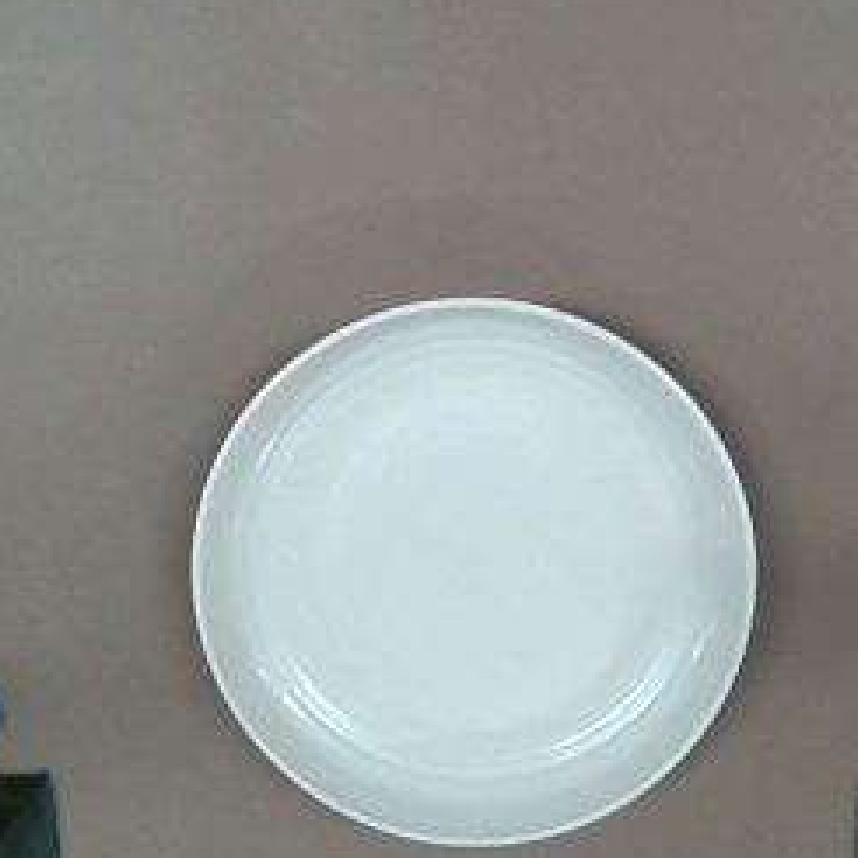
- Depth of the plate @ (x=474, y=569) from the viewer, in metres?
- ~0.496 m
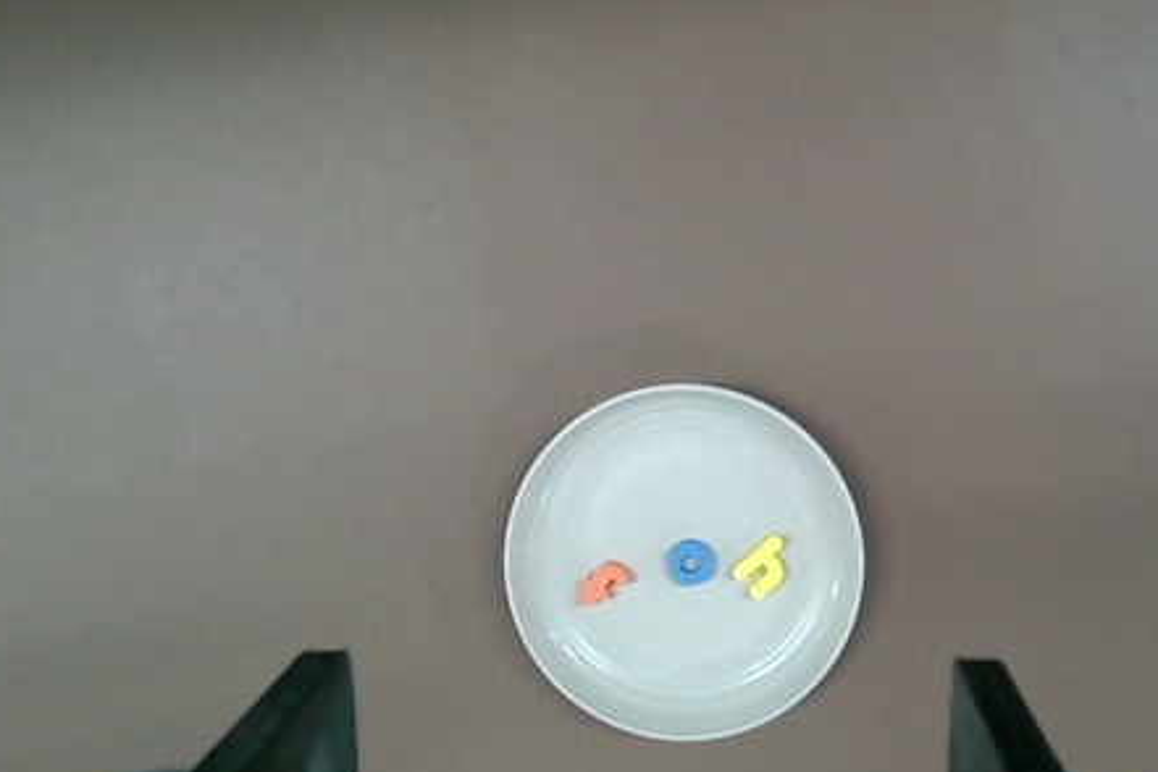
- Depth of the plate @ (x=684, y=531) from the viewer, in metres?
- ~0.579 m
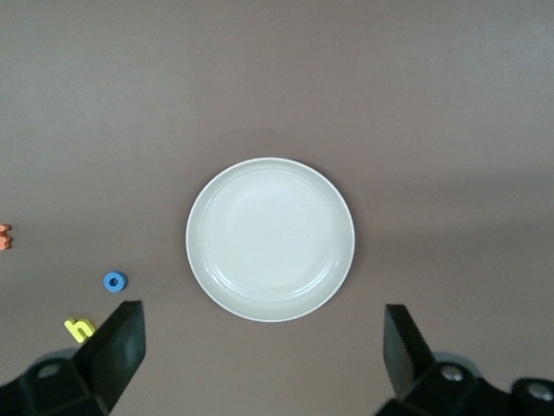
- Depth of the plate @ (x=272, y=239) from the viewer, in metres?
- ~0.499 m
